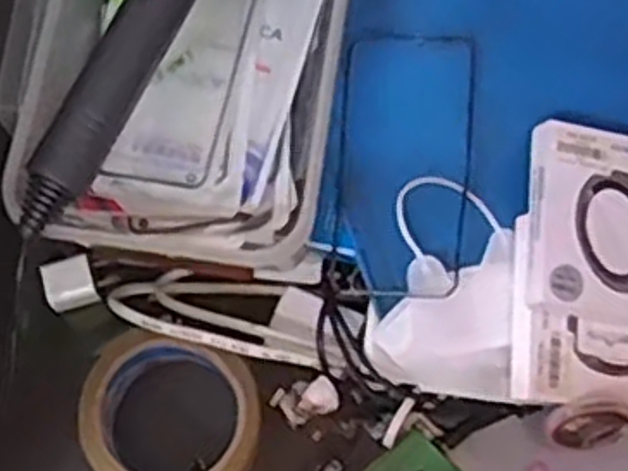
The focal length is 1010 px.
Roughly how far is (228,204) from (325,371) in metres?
0.111

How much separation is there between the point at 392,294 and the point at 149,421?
0.162 m

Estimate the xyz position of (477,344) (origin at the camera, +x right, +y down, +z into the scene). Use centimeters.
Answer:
(9.1, 6.1, 56.6)

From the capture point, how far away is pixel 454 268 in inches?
22.39

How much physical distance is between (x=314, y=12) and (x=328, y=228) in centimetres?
12.5

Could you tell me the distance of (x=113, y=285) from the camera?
1.999ft

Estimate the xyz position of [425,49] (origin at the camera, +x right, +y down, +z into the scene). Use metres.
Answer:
(0.064, -0.107, 0.576)

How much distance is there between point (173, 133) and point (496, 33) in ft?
0.636

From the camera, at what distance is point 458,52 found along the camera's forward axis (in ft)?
1.886

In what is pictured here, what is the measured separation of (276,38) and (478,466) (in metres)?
0.271

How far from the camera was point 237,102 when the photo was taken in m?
0.557

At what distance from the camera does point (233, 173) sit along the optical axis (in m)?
0.542

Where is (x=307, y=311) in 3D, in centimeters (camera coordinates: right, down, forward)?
(-0.4, 4.4, 58.2)

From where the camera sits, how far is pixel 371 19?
57.8 cm

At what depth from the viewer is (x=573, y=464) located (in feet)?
2.028

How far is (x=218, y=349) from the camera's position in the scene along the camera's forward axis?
0.555 meters

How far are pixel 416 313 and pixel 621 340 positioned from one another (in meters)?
0.115

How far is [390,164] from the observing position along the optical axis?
1.867 feet
